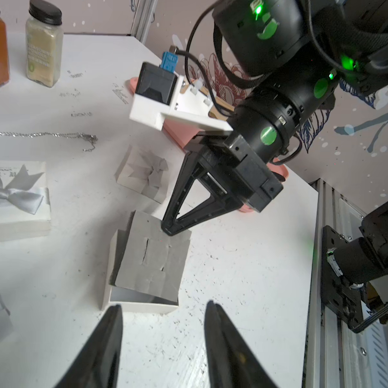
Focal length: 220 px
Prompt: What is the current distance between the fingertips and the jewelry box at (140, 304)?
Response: 5.4 inches

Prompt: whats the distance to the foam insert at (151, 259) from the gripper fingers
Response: 4.6 inches

